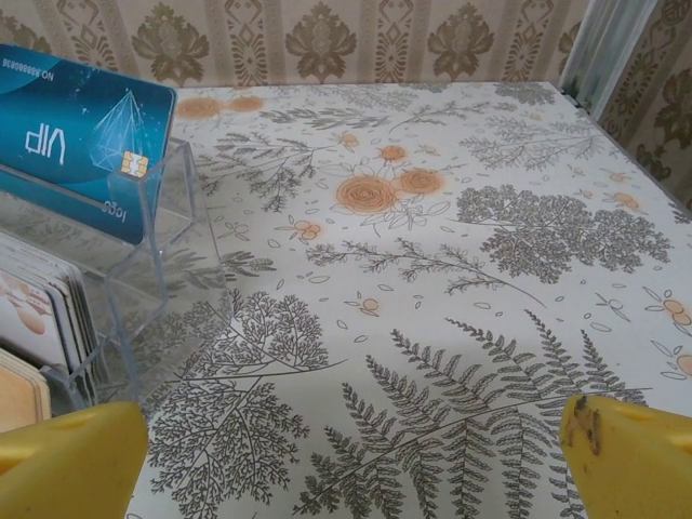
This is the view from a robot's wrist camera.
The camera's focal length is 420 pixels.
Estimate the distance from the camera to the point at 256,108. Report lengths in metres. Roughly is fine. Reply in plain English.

About 0.36m from the camera.

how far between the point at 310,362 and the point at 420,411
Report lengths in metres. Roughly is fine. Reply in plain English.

About 0.05m, straight-line.

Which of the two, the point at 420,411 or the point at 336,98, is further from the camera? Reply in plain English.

That would be the point at 336,98.

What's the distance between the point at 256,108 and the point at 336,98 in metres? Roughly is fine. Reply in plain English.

The distance is about 0.07m.

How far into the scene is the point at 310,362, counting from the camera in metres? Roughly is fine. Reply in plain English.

The point at 310,362 sits about 0.19m away.

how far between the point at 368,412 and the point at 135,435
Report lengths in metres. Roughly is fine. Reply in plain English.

About 0.11m.

